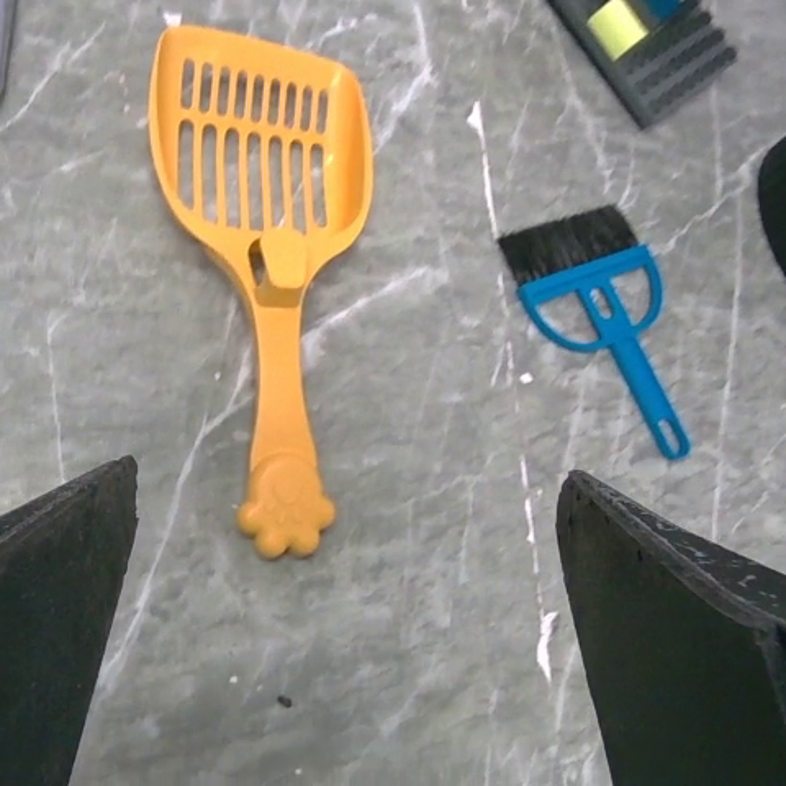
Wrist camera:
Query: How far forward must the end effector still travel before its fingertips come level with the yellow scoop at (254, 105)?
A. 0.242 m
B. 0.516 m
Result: A
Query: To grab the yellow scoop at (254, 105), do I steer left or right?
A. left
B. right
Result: A
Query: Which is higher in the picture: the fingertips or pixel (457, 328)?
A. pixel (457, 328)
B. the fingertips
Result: A
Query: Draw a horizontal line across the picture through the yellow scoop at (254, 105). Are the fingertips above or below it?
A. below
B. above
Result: A
